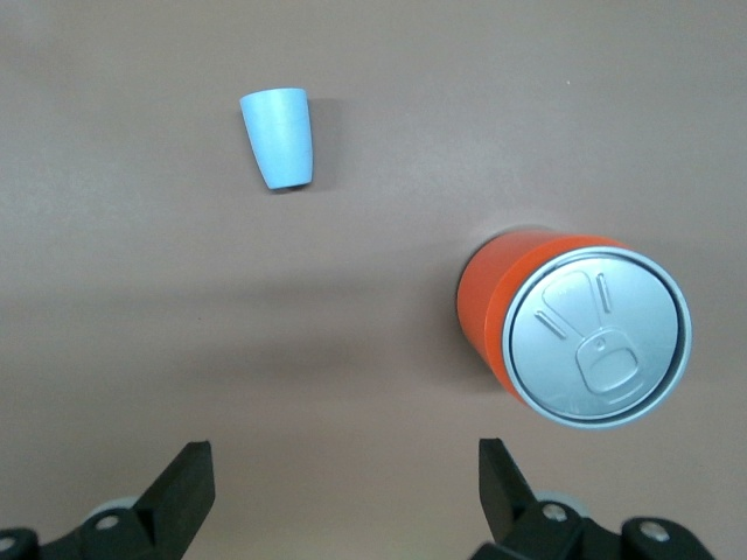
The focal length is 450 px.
fingertip approach distance the small light-blue tapered plastic cup at (276,113): 0.371 metres.
required vertical fingertip shift to the small light-blue tapered plastic cup at (276,113), wrist frame: 0.208 metres up.
lateral move to align with the small light-blue tapered plastic cup at (276,113): 0.099 metres to the left.
